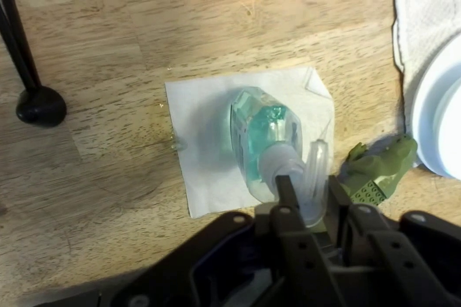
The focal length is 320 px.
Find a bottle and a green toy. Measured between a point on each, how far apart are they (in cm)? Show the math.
Bottle: pixel (265, 125), depth: about 20.2 cm
Green toy: pixel (376, 171), depth: about 32.2 cm
Offset across the image: about 12.2 cm
Depth offset = 32.2 - 20.2 = 12.0 cm
Straight-line distance = sqrt(offset across the image^2 + depth offset^2) = sqrt(12.2^2 + 12.0^2) = 17.1 cm
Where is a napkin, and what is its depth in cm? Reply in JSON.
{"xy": [199, 96], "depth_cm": 30.3}
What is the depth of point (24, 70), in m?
0.259
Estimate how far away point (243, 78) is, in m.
0.306
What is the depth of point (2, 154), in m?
0.287
